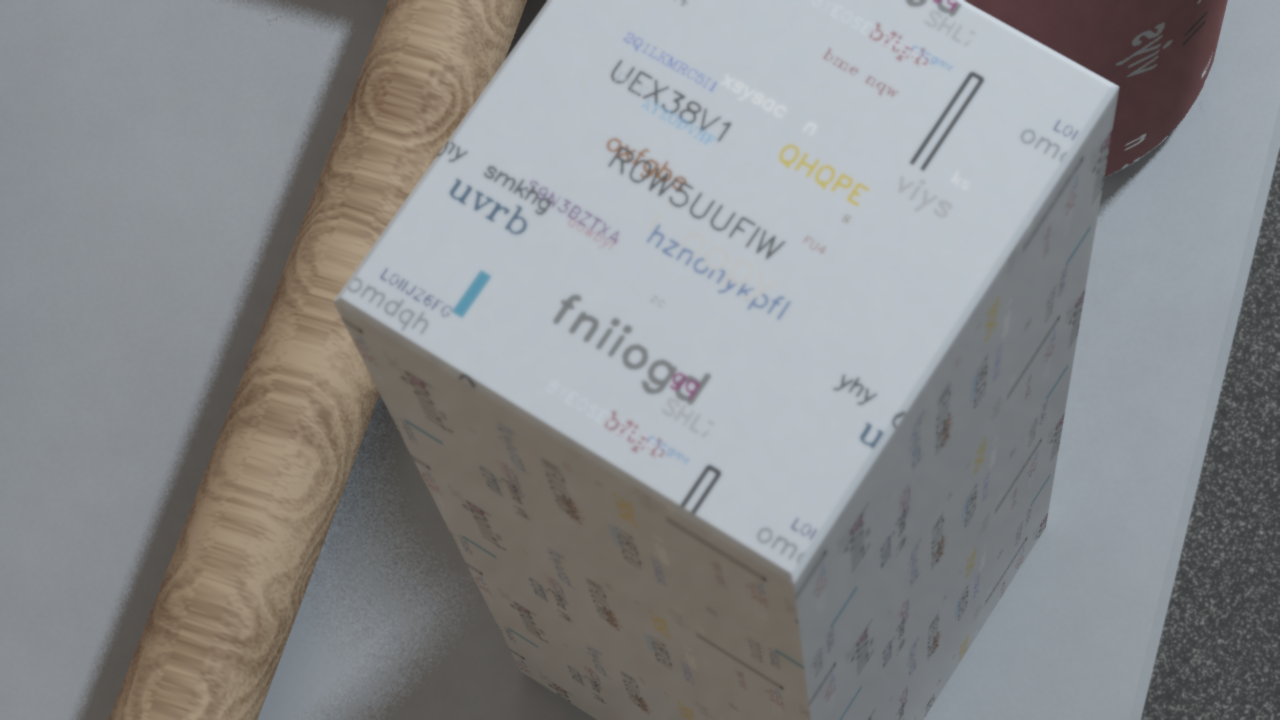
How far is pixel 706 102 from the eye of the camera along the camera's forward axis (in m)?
0.38

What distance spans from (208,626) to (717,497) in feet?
0.67

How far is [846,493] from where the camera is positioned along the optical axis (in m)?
0.37

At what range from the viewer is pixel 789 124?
0.38 metres

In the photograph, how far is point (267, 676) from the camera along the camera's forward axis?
556 mm

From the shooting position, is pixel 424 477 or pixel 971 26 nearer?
pixel 971 26

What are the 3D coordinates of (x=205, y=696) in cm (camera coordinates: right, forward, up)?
(-7.6, 54.7, -5.9)

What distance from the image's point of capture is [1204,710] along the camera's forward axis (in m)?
1.44

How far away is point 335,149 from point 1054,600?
0.16 m

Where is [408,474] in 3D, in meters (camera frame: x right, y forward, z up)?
(-0.043, 0.582, -0.021)

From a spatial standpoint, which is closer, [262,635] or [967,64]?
[967,64]

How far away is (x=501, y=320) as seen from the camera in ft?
1.23

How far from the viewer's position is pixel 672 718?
0.51m

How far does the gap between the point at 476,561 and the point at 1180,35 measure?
15.6 cm

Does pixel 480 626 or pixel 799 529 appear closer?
pixel 799 529

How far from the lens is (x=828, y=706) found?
17.43 inches

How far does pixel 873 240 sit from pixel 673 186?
2.5cm
